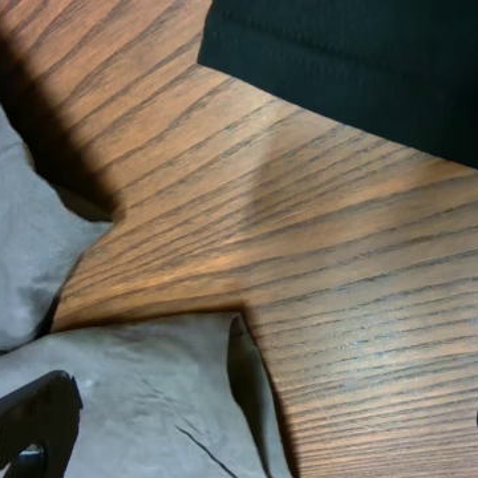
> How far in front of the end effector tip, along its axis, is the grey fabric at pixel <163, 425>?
About 81 mm along the axis.
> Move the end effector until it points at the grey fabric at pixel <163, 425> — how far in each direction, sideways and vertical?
Move 57 mm to the left and 101 mm down.
